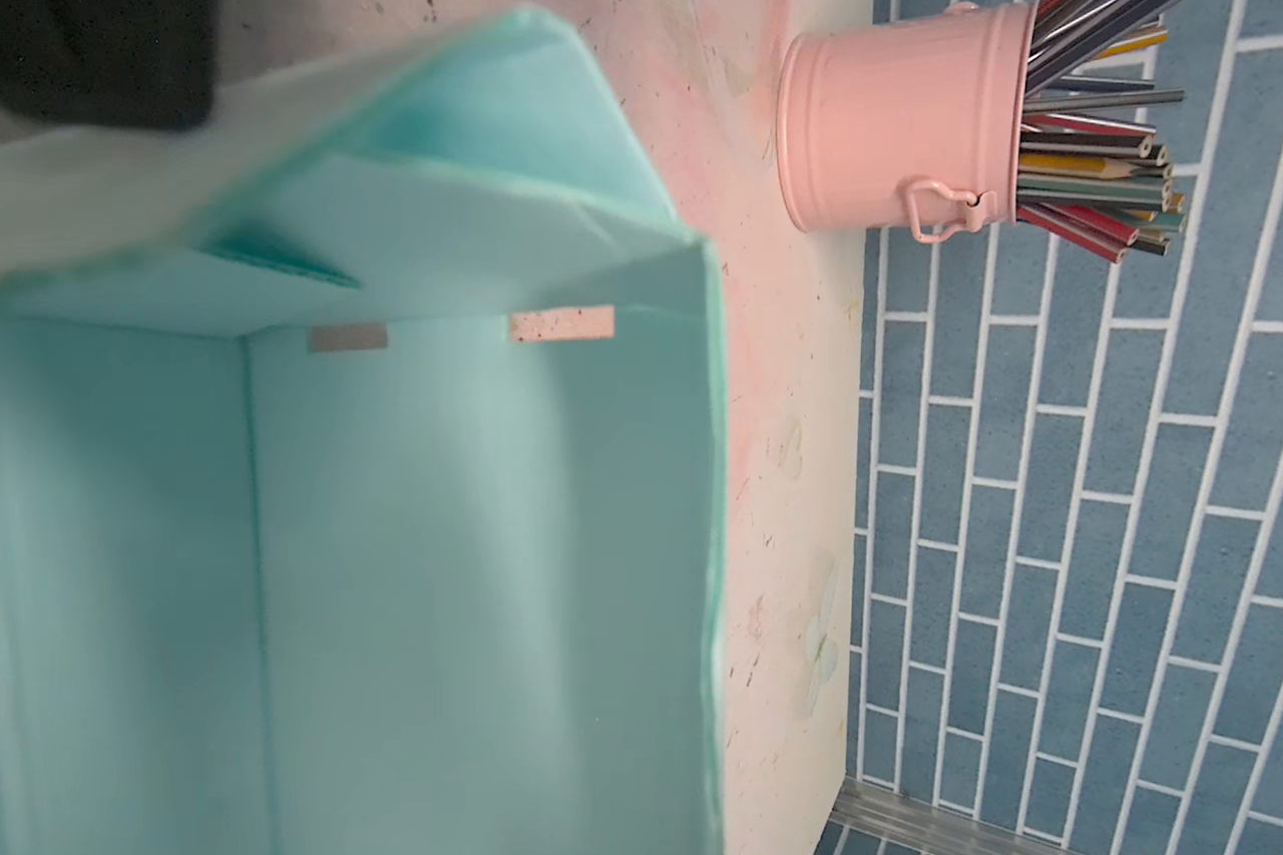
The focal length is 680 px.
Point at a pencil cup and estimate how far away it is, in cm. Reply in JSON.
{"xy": [900, 102], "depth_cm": 32.6}
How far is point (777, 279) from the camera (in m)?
0.382
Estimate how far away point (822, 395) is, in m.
0.486
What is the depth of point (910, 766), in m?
0.732
